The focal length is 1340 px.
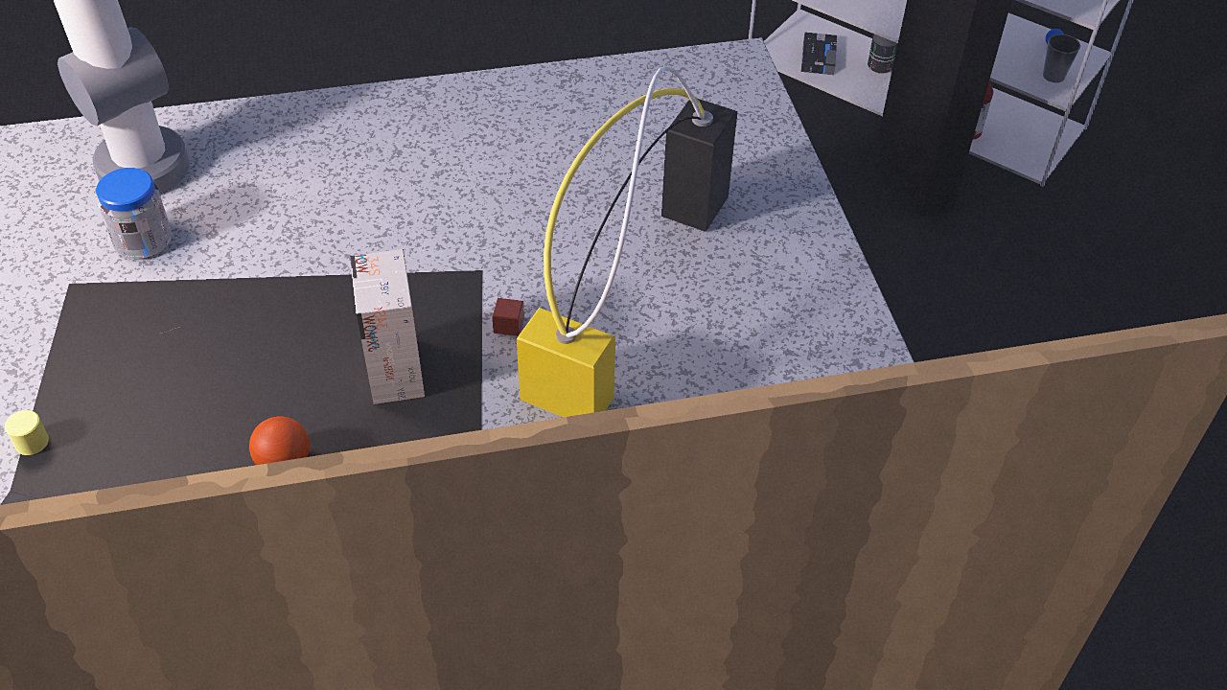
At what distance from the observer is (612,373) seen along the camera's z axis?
1575 millimetres

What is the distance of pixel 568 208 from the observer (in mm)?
1840

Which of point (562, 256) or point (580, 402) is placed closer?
point (580, 402)

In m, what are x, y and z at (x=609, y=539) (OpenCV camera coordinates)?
(-0.003, 0.148, 1.020)

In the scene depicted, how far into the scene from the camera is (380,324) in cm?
150.6

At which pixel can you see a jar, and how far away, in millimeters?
(133, 213), 1701 millimeters

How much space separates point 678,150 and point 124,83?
71.6 cm

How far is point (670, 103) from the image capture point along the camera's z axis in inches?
78.43

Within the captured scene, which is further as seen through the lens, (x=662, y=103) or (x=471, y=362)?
(x=662, y=103)

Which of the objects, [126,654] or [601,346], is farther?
[601,346]

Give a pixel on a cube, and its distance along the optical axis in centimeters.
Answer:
[508,316], 166.1 centimeters

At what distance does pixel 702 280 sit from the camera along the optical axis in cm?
175.4

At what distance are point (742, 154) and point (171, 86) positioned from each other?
193.9 centimetres

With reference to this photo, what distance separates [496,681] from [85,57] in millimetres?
1020

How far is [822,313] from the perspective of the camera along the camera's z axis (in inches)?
67.63

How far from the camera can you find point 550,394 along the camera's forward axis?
1.577 meters

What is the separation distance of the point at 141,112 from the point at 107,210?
0.512 feet

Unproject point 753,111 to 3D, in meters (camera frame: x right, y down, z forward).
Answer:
(0.208, -0.345, 1.983)

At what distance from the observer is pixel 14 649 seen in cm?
96.4
